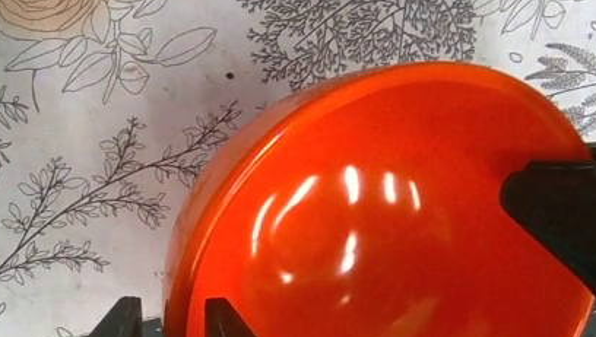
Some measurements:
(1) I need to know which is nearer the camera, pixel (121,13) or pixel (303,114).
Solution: pixel (303,114)
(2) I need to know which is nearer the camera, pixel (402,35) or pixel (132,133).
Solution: pixel (132,133)
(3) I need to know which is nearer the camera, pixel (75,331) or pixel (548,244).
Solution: pixel (548,244)
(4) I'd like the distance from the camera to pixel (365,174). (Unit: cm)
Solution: 17.4
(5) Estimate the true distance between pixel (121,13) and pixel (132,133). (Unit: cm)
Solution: 3.6
